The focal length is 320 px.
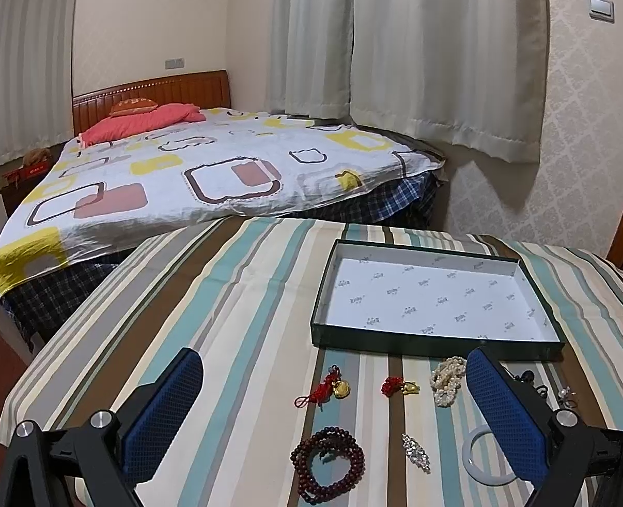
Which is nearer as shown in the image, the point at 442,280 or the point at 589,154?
the point at 442,280

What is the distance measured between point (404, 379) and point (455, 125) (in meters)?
1.010

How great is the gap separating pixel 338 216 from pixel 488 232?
0.599m

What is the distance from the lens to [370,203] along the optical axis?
1033 mm

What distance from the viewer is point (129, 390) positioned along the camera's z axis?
296 millimetres

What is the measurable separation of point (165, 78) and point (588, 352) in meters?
2.944

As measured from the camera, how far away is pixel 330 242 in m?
0.589

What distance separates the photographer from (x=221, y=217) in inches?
29.01

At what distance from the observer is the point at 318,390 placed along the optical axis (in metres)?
0.302

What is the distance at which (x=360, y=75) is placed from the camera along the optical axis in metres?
1.254

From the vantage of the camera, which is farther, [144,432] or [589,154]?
[589,154]

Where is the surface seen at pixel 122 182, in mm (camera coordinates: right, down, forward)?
(-540, -203, 778)

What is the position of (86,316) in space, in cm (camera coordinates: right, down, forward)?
(-35.4, 9.4, 40.0)

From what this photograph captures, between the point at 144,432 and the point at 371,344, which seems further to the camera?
the point at 371,344

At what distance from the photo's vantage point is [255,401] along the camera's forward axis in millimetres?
299

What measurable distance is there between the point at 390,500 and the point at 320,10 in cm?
172.2

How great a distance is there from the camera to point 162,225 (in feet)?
2.152

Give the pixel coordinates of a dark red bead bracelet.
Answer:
[328,465]
